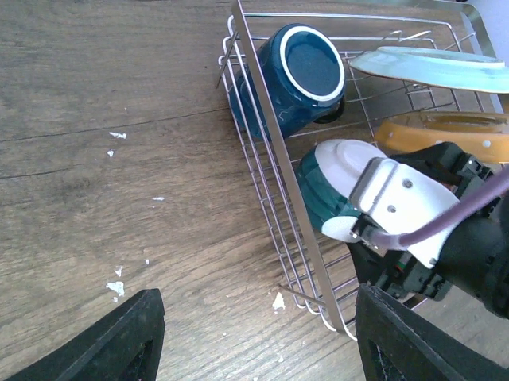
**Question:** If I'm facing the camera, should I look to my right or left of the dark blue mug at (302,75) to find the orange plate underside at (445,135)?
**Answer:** left

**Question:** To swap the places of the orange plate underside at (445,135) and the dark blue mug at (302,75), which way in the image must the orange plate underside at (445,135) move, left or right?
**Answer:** left

